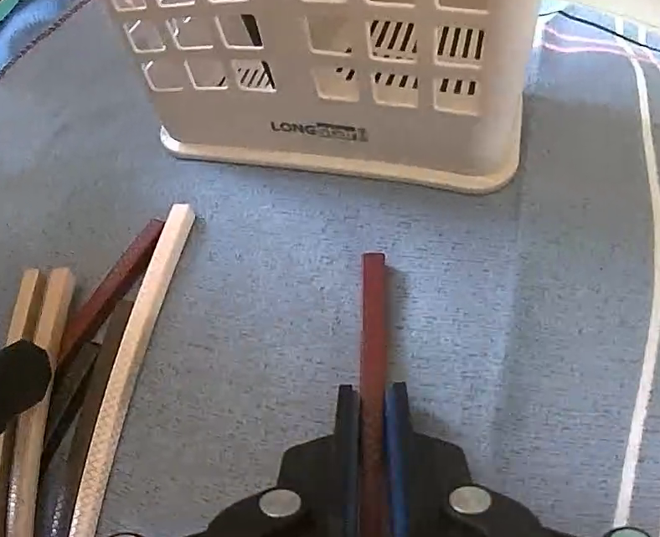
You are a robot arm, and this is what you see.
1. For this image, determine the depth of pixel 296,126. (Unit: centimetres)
16.3 centimetres, roughly.
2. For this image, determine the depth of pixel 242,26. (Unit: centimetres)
13.3 centimetres, roughly.
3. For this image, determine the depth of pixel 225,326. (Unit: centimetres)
14.5 centimetres, roughly.
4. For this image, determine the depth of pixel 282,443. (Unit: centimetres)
12.4 centimetres, roughly.
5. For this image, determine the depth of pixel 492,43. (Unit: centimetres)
11.5 centimetres, roughly.
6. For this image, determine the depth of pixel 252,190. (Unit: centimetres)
17.2 centimetres, roughly.
